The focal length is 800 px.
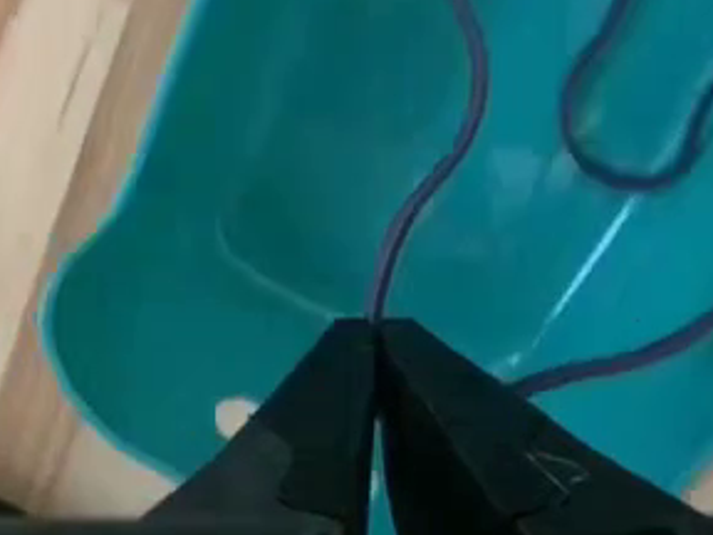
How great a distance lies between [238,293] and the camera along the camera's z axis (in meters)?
0.177

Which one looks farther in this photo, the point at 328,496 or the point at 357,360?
the point at 357,360

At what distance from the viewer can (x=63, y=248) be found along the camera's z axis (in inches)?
7.69

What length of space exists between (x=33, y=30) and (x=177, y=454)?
0.100m

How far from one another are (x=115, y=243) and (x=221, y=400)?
0.038 metres

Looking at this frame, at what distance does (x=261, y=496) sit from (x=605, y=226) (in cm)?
12.6

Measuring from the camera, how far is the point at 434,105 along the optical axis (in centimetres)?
16.5

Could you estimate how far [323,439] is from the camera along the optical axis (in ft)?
0.235

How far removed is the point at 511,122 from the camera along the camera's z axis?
165mm

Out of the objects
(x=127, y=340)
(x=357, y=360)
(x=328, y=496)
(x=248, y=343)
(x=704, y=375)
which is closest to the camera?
(x=328, y=496)

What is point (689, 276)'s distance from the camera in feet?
0.473

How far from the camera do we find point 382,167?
0.566 ft

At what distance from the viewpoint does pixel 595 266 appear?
0.172 m

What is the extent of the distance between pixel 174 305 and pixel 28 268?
0.198ft

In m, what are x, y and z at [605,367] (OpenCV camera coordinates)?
(0.047, 0.019, 0.157)

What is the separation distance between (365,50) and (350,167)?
0.025 metres

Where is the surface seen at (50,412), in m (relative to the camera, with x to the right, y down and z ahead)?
(-0.084, 0.040, 0.217)

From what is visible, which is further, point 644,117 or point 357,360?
point 644,117

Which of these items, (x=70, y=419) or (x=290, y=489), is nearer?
(x=290, y=489)

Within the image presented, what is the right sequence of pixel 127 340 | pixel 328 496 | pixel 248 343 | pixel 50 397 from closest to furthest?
1. pixel 328 496
2. pixel 127 340
3. pixel 248 343
4. pixel 50 397

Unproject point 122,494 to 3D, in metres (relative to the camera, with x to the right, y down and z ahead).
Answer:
(-0.066, 0.063, 0.226)

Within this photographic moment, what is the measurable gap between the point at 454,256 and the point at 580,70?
4.7cm

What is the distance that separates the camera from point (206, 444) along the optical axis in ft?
0.492
